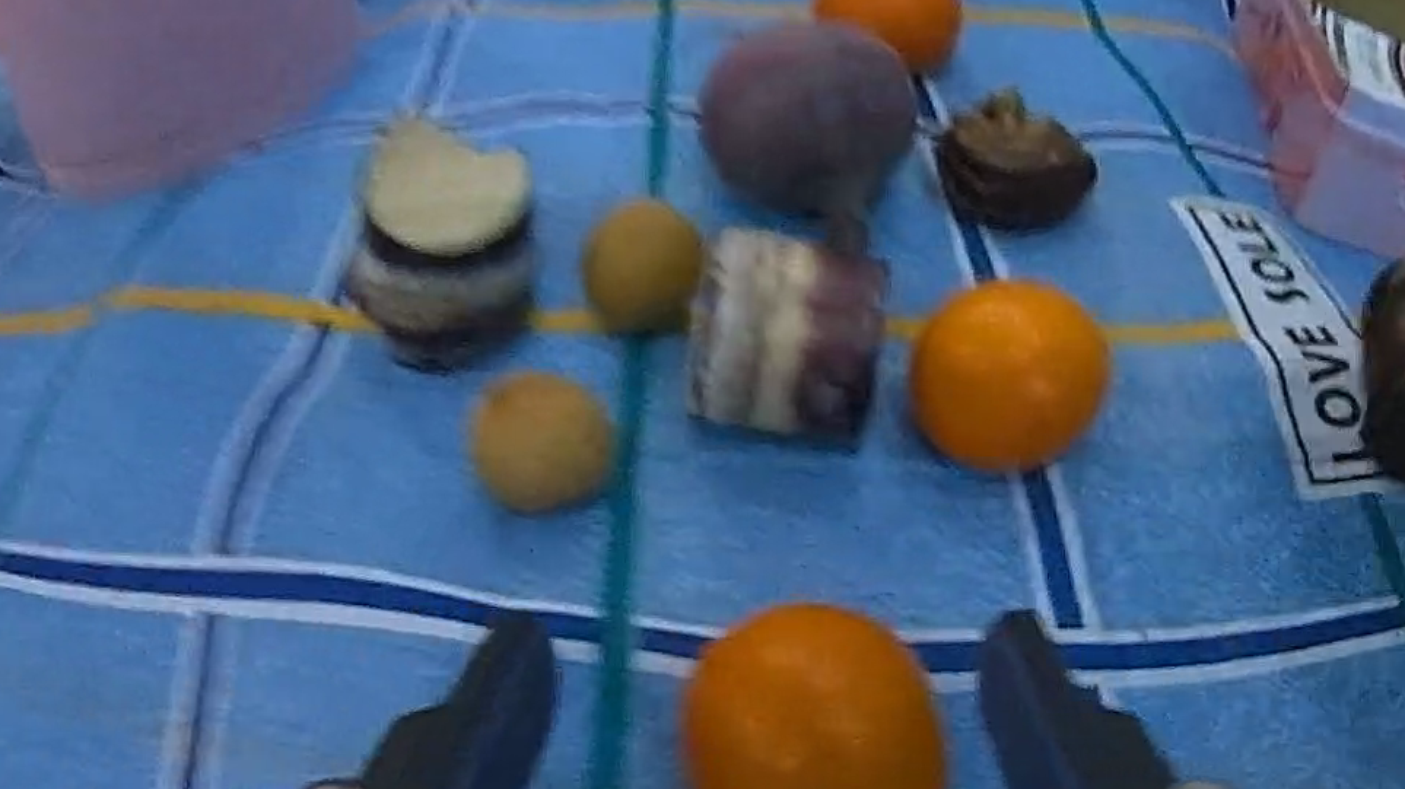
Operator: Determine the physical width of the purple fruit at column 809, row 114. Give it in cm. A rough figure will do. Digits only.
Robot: 5
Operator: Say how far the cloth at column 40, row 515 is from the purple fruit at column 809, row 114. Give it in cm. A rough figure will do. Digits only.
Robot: 20
